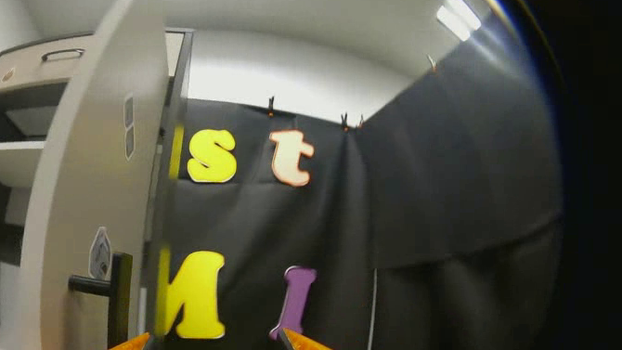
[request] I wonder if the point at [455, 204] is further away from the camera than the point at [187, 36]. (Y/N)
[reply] Y
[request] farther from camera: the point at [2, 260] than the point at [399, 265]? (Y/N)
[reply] N
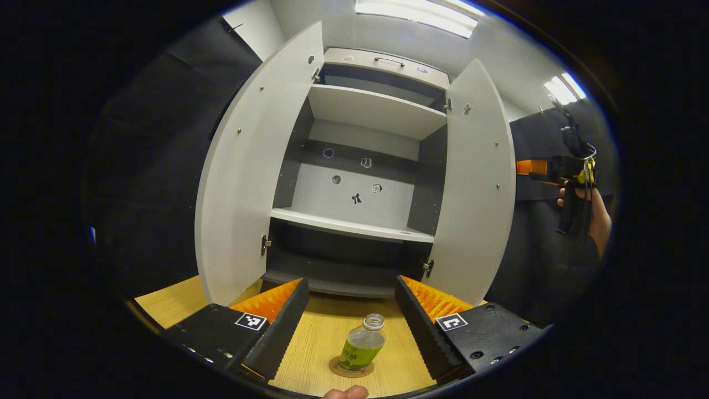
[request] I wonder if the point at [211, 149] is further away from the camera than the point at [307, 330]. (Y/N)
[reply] N
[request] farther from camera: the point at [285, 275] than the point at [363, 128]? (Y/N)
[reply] N
